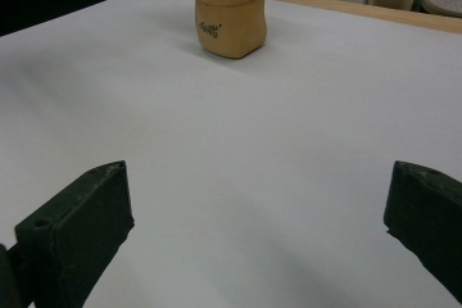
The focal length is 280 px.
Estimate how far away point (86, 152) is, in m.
0.236
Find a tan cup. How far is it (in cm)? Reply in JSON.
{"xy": [231, 22], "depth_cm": 28.9}
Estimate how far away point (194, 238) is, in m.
0.166
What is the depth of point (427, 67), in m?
0.260
